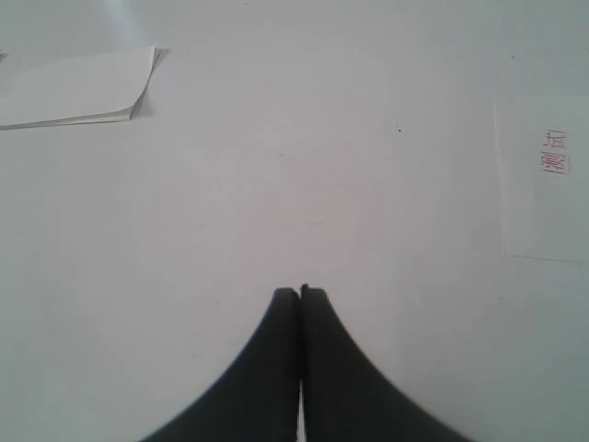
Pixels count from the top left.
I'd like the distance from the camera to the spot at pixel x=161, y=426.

The depth is 21.2 cm.

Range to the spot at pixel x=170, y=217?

The spot at pixel x=170, y=217 sits about 29.6 cm away.

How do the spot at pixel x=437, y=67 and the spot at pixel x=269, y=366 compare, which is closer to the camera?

That would be the spot at pixel x=269, y=366.

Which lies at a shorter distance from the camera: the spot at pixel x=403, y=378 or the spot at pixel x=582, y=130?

The spot at pixel x=403, y=378 is the nearer one.

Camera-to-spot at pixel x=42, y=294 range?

Close to 27.0 cm.

